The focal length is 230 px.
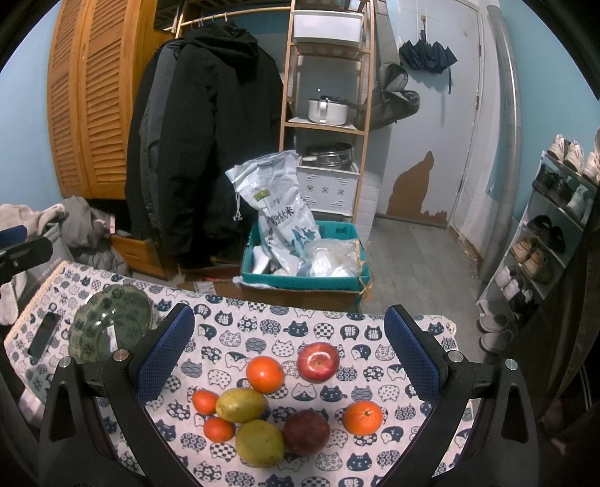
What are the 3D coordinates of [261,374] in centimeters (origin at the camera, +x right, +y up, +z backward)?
(-4.5, -20.8, -31.9)

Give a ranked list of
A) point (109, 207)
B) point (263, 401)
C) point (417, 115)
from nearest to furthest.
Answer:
1. point (263, 401)
2. point (109, 207)
3. point (417, 115)

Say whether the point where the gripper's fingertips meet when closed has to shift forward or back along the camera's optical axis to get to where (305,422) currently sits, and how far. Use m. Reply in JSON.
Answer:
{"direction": "forward", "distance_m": 0.125}

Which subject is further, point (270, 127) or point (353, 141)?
point (353, 141)

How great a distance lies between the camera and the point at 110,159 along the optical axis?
0.679 meters

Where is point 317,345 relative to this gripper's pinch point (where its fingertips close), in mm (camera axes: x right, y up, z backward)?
(44, -136, -231)

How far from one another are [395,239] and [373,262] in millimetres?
336

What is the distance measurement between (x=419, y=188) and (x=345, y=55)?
3.829 ft

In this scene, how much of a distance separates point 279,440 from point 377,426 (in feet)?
0.489

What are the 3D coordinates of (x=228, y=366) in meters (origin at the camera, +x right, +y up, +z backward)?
(-0.112, -0.226, -0.368)

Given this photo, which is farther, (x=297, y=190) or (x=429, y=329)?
(x=297, y=190)

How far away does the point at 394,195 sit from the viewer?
158.6cm

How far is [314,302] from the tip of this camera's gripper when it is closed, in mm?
542

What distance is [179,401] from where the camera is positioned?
0.930ft

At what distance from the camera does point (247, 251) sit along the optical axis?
0.667 meters

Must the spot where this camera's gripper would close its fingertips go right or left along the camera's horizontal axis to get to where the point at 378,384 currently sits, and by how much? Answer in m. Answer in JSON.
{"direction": "right", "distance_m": 0.163}

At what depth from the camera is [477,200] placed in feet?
4.194

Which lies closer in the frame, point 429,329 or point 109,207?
point 429,329

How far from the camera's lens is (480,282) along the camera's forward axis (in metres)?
1.097

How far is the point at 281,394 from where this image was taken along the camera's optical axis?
33.9 centimetres

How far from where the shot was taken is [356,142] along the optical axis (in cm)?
96.2

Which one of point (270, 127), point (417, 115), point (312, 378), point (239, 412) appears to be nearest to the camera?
point (239, 412)

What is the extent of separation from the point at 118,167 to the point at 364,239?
1.291m

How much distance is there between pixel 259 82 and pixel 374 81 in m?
0.426

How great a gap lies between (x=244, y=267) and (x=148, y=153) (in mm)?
456

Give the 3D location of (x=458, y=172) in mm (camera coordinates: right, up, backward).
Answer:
(1293, 537, -1376)

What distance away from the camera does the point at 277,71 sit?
800 millimetres
